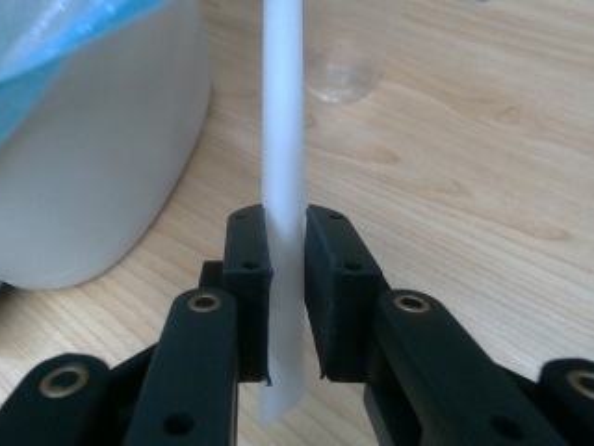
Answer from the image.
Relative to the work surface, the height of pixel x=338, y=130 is 0.000 m.
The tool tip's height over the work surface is 0.076 m.
